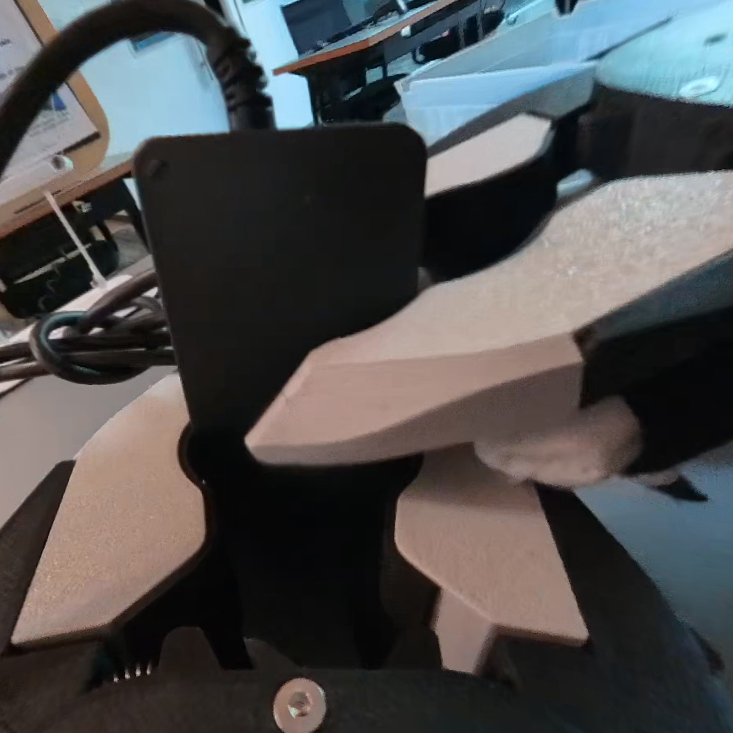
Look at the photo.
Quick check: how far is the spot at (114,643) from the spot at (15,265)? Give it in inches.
75.6 in
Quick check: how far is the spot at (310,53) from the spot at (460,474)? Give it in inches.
118.4 in
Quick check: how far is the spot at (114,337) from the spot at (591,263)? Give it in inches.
4.0 in
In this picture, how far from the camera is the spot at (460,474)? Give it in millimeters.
88 mm
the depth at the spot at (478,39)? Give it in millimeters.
3084 mm
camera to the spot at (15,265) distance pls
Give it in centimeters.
146.7 cm
